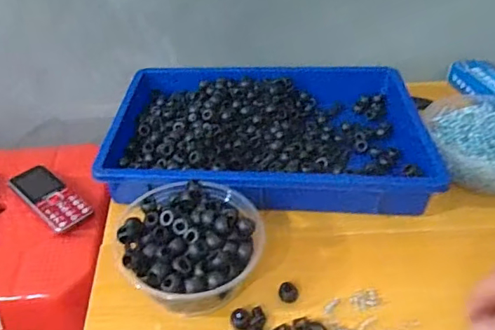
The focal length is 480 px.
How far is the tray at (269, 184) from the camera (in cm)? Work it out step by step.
Edge pixels: (92, 166), (445, 166)
Actual size parallel to the image plane ≈ 43.7 cm
Size in pixels = 445 - 92 = 353 px
Depth = focal length × actual size / size in pixels = 480 × 43.7 / 353 = 59.4 cm
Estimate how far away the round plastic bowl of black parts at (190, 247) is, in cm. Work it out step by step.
Edge pixels: (114, 240), (266, 240)
Actual size parallel to the image plane ≈ 14.1 cm
Size in pixels = 266 - 114 = 152 px
Depth = focal length × actual size / size in pixels = 480 × 14.1 / 152 = 44.5 cm
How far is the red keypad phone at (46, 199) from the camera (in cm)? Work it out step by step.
Edge pixels: (25, 170), (78, 224)
Actual size parallel to the image plane ≈ 9.6 cm
Size in pixels = √((78 - 25)² + (224 - 170)²) = 76 px
Depth = focal length × actual size / size in pixels = 480 × 9.6 / 76 = 60.6 cm
